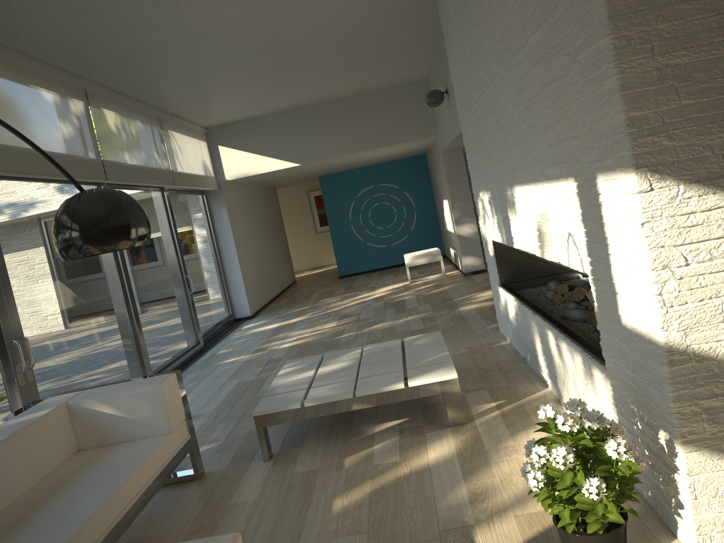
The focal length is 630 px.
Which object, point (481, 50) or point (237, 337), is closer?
point (481, 50)

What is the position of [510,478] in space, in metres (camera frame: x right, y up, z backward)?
(0.68, -0.98, -2.87)

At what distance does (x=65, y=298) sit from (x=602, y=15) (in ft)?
14.5

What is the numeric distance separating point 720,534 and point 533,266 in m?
3.27

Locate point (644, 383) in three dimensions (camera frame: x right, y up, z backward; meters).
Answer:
(0.99, -0.42, -2.20)

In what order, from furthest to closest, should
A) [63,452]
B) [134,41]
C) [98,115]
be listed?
[98,115]
[134,41]
[63,452]

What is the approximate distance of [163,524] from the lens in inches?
124

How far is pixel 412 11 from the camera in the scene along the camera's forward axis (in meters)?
5.87

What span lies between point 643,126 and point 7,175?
4.14 meters

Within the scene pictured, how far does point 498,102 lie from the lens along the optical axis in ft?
12.3

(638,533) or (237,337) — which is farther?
(237,337)

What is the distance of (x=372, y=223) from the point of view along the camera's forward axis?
1313 cm

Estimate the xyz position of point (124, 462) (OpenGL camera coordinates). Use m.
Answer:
(-1.16, -0.97, -3.05)

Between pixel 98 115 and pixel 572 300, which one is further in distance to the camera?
pixel 98 115

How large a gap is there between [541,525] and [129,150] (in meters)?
5.64

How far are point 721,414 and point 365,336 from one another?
4.89m

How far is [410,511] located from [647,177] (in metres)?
1.72

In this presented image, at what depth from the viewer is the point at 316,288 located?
12.4m

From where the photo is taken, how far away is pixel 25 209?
182 inches

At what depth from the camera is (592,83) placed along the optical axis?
6.92 ft

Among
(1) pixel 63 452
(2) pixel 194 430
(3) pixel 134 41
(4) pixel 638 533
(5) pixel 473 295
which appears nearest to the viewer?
(4) pixel 638 533

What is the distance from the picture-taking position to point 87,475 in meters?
2.98

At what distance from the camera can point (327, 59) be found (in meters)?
7.00
